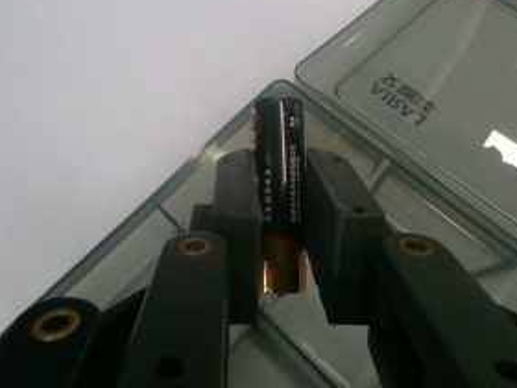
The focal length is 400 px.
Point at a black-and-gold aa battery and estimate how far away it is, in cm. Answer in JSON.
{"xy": [277, 117], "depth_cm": 9.7}
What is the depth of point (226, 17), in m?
0.215
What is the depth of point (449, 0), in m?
0.198
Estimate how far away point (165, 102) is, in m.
0.198
